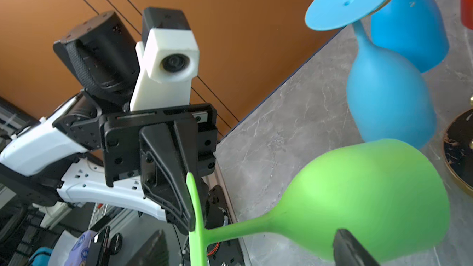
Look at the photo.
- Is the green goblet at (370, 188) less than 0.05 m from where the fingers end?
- nope
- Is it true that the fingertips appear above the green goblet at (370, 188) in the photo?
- nope
